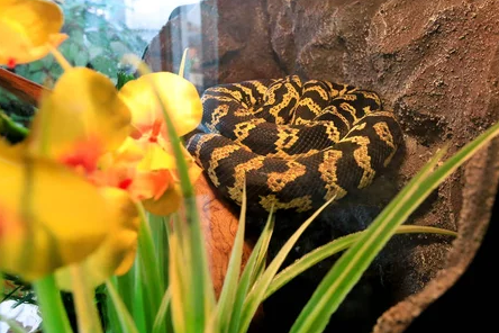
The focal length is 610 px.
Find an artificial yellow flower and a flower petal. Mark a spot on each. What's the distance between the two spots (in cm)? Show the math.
Artificial yellow flower: pixel (118, 133), depth ≈ 33.3 cm
Flower petal: pixel (80, 119), depth ≈ 31.0 cm
Offset in the image plane ≈ 1.5 cm
Depth offset = 33.3 − 31.0 = 2.3 cm
Distance = √(offset in the image plane² + depth offset²) = √(1.5² + 2.3²) = 2.7 cm
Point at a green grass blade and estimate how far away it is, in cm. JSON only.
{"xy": [191, 248], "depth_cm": 36.2}
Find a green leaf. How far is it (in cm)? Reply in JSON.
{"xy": [335, 250], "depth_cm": 53.4}
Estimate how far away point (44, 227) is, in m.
0.284
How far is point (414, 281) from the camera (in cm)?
78.6
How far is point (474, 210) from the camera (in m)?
0.421
